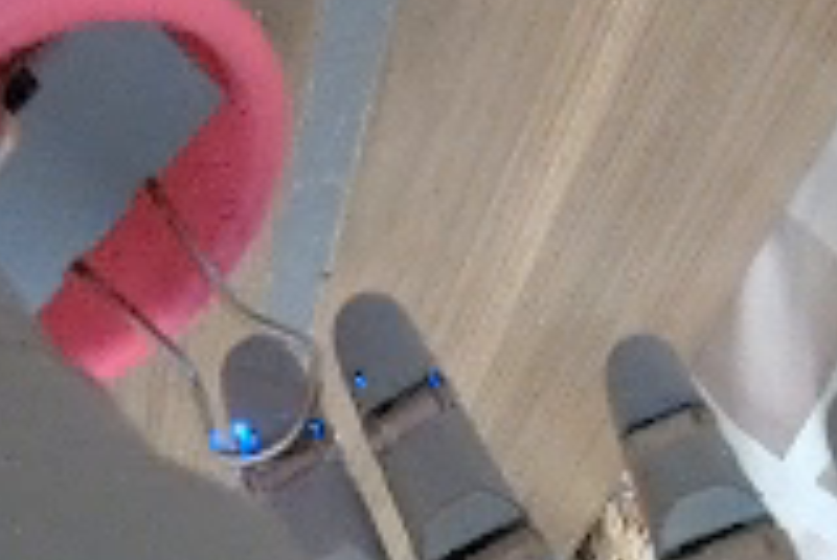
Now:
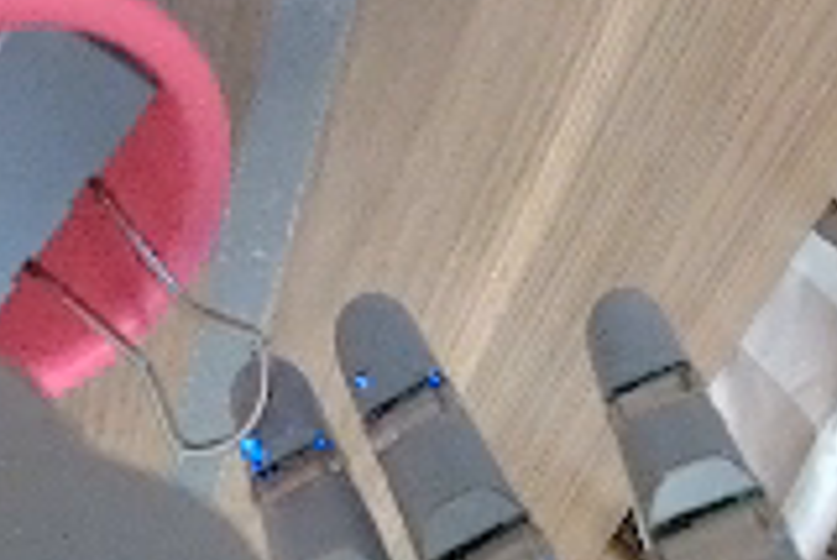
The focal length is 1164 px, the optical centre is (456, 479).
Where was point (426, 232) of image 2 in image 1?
[486, 136]
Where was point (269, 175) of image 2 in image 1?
[336, 101]
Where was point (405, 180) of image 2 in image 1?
[465, 89]
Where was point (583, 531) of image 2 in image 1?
hidden
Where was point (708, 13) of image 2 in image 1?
out of view
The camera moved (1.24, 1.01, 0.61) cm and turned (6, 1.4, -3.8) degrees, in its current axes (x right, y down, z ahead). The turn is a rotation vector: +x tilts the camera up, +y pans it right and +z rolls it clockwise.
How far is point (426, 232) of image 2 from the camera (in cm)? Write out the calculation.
Same point in image 1: (486, 136)
Lens distortion: small, but non-square pixels can throw off triangulation
Depth: about 29.9 cm
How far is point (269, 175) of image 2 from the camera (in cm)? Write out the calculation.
Same point in image 1: (336, 101)
Lens distortion: small, but non-square pixels can throw off triangulation
Depth: about 24.9 cm
